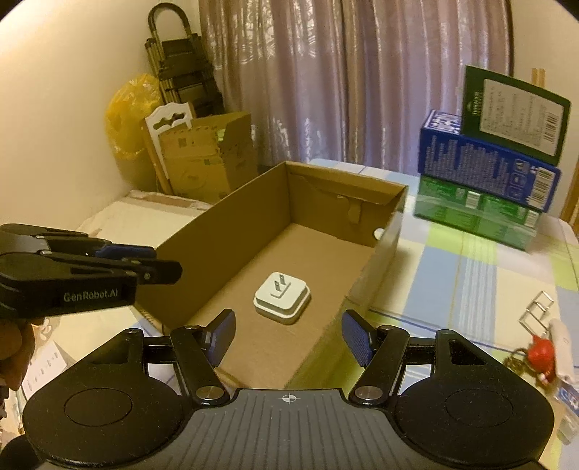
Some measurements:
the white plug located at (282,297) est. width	6.6 centimeters
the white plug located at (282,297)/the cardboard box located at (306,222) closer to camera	the white plug
